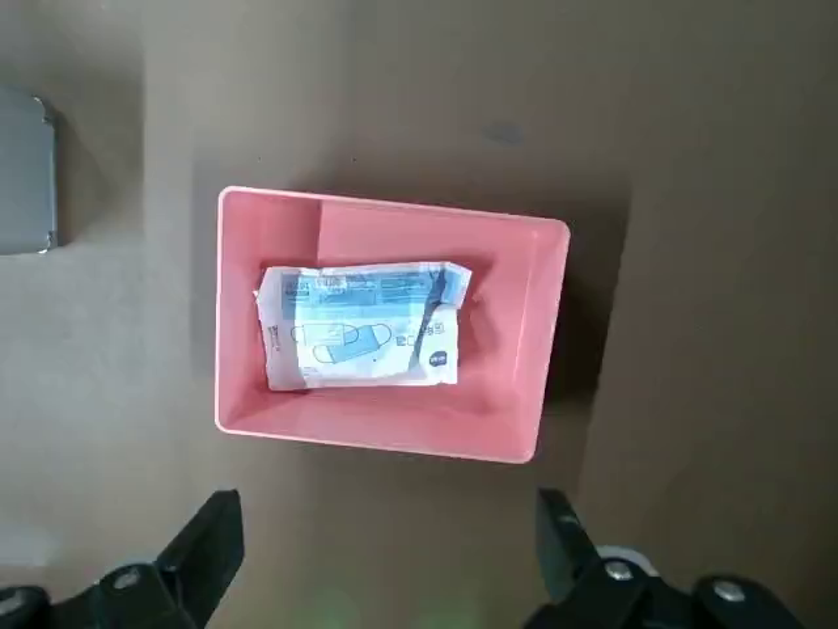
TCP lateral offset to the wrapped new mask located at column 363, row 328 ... 6 centimeters left.
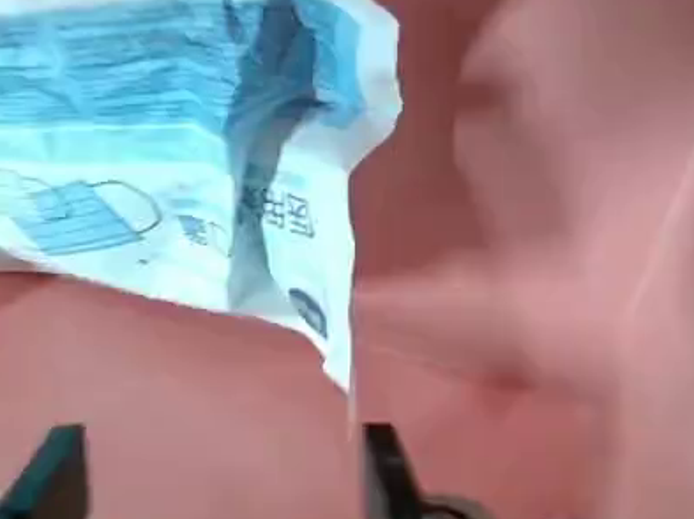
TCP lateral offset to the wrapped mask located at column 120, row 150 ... 4 centimeters left.
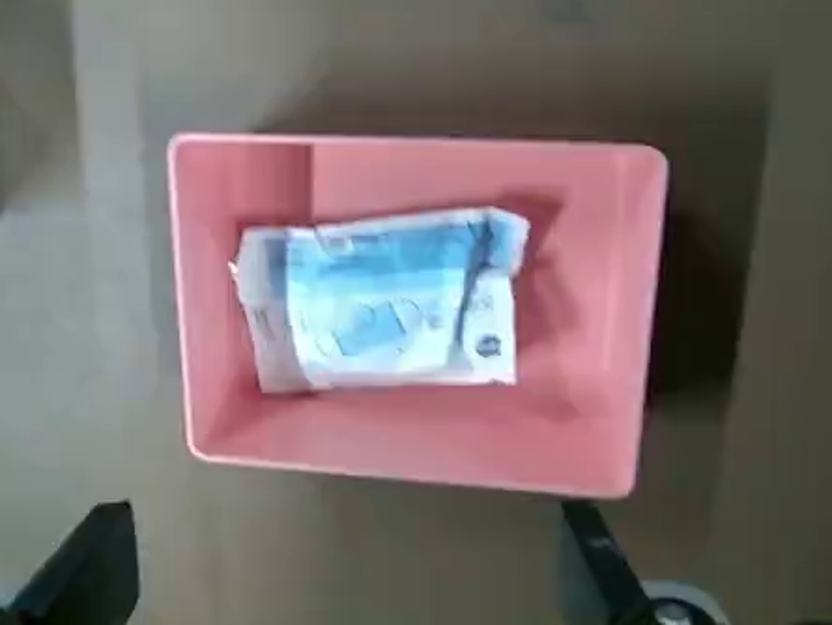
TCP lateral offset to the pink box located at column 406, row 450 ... 2 centimeters right.
